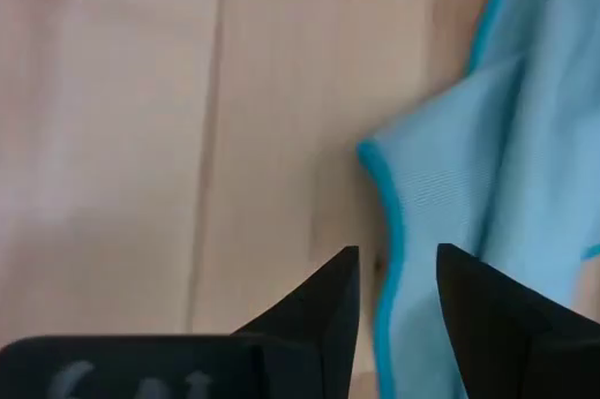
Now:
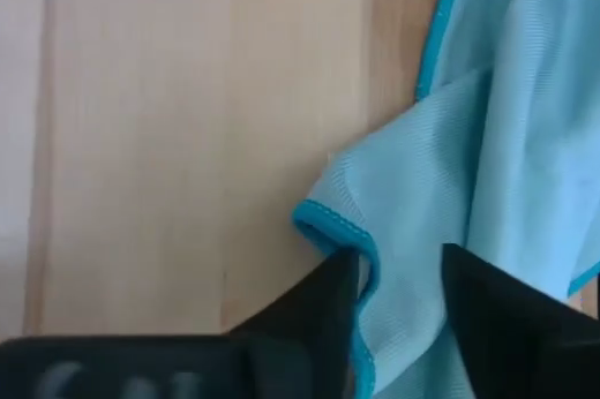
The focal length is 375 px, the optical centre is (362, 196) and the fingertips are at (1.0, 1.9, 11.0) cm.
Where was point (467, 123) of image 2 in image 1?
[503, 100]
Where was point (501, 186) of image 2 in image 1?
[526, 152]
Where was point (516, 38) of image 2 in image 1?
[550, 31]
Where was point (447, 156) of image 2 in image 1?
[483, 124]
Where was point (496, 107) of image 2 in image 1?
[527, 88]
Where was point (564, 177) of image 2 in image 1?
[584, 145]
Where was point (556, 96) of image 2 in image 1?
[581, 78]
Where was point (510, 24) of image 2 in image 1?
[545, 21]
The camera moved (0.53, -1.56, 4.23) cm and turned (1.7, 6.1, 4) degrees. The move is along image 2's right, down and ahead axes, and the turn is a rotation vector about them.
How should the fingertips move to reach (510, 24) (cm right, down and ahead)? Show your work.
Same point in image 1: (545, 21)
Lens distortion: small, but there's too little parallax to triangulate reliably
Depth ≈ 15.7 cm
Right of the camera = (x - centre x) * depth / focal length = (510 - 362) * 15.7 / 375 = 6.2 cm
Down from the camera = (y - centre y) * depth / focal length = (24 - 196) * 15.7 / 375 = -7.2 cm
From the fingertips = (right, down, depth) - fingertips = (6.2, -7.2, 15.7) - (1.0, 1.9, 11.0) = (5.2, -9.1, 4.7) cm
Would closing now pinch that exact spot? no
